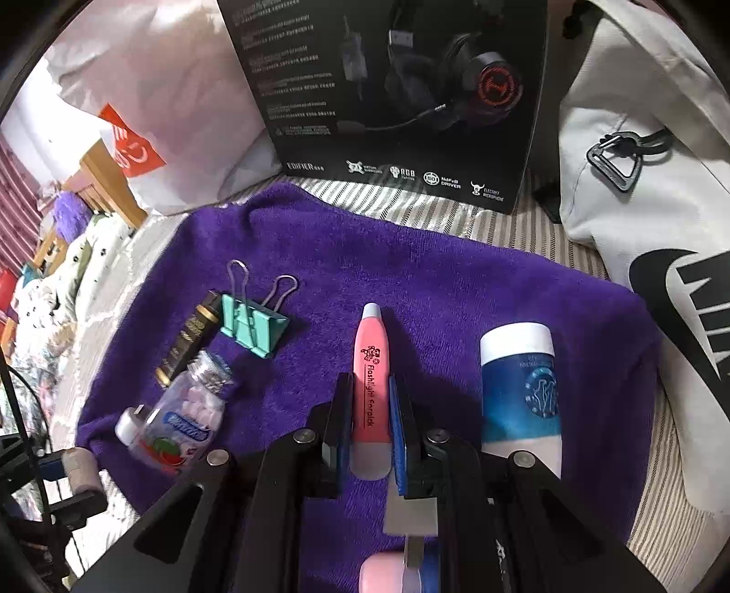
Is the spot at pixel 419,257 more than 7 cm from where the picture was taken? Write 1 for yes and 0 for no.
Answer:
1
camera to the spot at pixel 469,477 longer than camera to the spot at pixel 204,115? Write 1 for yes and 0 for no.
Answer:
0
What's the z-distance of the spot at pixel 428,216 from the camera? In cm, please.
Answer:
Approximately 19.5 cm.
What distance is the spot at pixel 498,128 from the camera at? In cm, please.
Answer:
I'd estimate 13.2 cm.
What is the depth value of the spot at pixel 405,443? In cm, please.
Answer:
That's 7.6 cm.
